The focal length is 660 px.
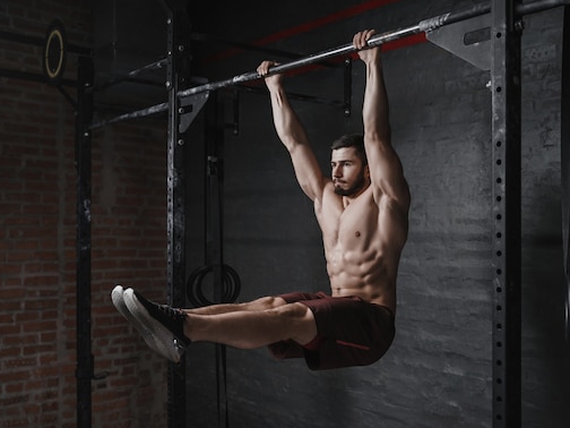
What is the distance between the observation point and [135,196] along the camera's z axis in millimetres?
5587

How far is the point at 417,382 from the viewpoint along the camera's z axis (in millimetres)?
3767

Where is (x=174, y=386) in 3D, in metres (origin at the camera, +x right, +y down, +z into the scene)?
(-0.56, 0.88, 3.40)

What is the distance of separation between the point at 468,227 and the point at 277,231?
5.33 ft

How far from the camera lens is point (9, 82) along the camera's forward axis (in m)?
5.01

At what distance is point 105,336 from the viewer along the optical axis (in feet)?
17.8

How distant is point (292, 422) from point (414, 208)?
5.97 feet

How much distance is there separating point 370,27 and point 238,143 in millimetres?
1498

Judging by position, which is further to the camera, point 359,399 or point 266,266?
point 266,266

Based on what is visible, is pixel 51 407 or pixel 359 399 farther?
pixel 51 407

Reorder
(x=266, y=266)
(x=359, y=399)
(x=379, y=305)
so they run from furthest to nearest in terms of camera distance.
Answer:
(x=266, y=266), (x=359, y=399), (x=379, y=305)

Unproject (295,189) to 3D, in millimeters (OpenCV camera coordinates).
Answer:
(76, -169, 4621)

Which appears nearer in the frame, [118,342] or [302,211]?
[302,211]

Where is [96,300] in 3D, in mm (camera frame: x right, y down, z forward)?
(-1503, 691, 5359)

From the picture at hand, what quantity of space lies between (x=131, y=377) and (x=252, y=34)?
116 inches

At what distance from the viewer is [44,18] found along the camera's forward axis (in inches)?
203

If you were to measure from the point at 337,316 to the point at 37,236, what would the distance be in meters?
3.12

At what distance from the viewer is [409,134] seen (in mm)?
3882

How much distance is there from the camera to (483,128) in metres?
3.46

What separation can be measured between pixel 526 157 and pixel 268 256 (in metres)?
2.14

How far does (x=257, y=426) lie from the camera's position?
16.1 feet

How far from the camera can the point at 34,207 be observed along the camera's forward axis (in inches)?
199

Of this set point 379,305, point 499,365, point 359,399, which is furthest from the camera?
point 359,399
